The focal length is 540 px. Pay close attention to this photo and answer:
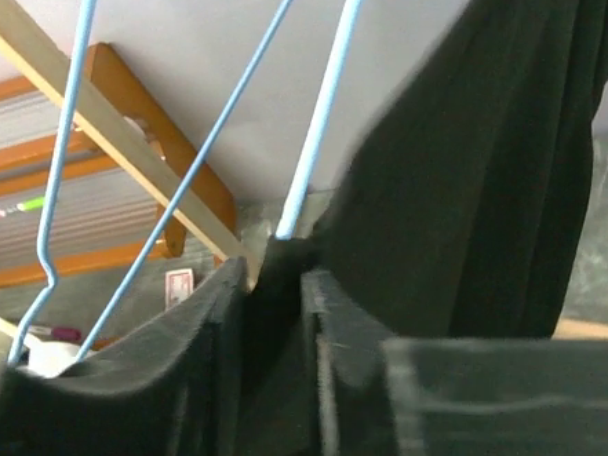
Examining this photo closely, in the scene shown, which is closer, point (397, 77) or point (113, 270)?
point (397, 77)

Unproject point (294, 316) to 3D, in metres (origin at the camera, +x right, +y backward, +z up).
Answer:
(-0.003, -0.145, -0.023)

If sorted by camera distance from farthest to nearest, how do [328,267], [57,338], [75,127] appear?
[57,338] > [75,127] > [328,267]

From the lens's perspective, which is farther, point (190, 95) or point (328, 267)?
point (190, 95)

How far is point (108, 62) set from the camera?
476 millimetres

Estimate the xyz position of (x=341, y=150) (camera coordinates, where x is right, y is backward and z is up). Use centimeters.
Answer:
(4.4, -63.9, 9.1)

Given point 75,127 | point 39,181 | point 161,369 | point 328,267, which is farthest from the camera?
point 39,181

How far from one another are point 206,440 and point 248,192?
62.2cm

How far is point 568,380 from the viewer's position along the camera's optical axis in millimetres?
33

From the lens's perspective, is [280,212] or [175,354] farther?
[280,212]

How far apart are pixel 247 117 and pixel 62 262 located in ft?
0.818

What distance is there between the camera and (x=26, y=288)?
759 millimetres

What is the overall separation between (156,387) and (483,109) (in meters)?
0.186

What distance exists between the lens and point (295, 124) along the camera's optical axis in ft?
1.951

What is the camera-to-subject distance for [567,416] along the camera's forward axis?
3.2cm

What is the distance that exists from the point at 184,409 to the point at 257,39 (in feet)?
1.467

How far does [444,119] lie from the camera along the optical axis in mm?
197

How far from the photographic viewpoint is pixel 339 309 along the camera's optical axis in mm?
105

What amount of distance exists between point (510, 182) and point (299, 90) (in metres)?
0.306

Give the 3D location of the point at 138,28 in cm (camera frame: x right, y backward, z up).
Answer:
(-14.6, -46.6, 17.6)

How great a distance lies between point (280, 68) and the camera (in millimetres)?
517

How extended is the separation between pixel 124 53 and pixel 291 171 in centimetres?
25.6

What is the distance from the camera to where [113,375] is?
0.071 m
